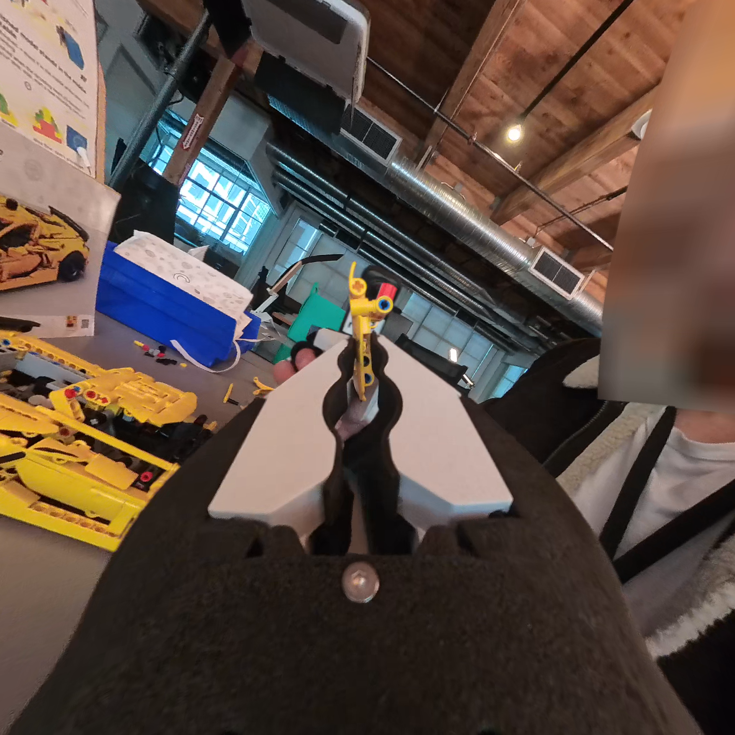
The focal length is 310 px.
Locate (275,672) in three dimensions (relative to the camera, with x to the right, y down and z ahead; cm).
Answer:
(-1.2, 4.0, 4.1)

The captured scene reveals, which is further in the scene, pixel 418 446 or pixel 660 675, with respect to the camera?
pixel 418 446

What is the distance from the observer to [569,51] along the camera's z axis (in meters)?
2.269

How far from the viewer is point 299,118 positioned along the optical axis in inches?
132.38

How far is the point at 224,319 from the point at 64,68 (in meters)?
0.329

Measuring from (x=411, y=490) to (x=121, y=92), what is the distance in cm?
623.8

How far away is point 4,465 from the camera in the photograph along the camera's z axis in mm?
166

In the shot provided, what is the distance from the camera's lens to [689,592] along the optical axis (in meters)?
0.210

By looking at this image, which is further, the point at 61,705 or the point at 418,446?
the point at 418,446

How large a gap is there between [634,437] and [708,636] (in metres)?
0.163

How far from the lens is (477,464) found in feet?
0.244

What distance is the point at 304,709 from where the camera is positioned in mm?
38

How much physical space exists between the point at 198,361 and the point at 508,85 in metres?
3.639

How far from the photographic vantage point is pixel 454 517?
64mm

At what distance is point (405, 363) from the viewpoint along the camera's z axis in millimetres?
112

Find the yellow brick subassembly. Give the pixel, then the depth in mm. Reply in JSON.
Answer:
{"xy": [364, 338], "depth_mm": 138}

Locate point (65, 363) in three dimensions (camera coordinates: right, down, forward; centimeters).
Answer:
(-23.8, -0.3, 24.3)

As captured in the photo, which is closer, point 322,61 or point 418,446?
point 418,446
